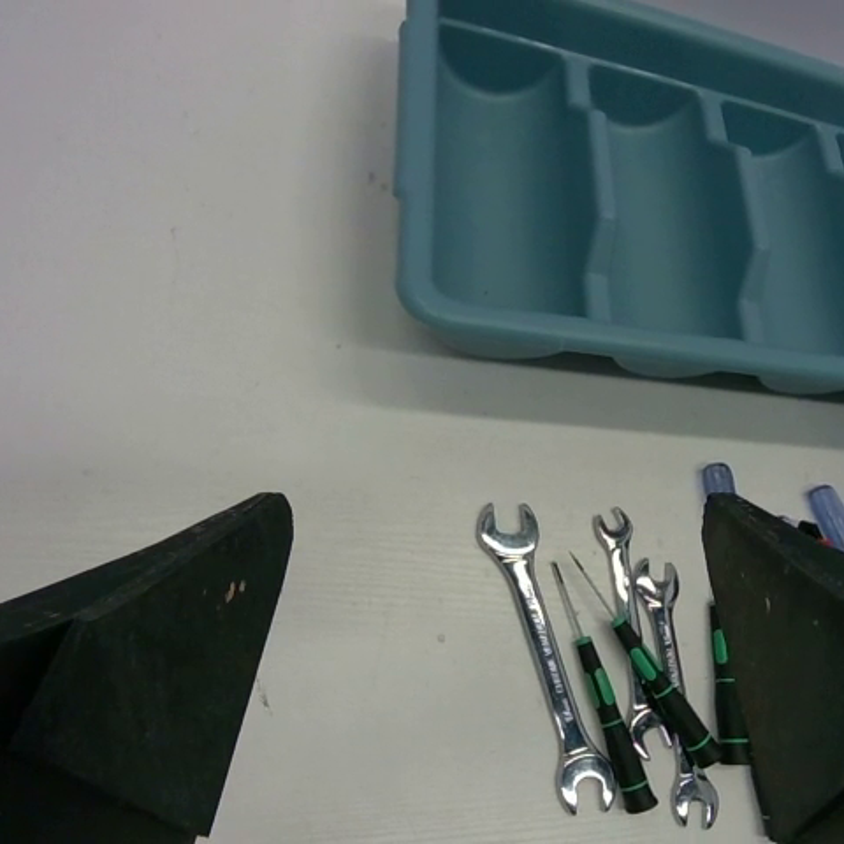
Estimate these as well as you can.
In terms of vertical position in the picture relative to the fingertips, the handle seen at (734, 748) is further down.
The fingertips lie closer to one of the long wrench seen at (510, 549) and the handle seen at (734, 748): the long wrench.
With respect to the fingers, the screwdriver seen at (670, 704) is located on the right.
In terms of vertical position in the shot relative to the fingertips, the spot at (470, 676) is further down.
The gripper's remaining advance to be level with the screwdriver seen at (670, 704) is 4.7 cm.
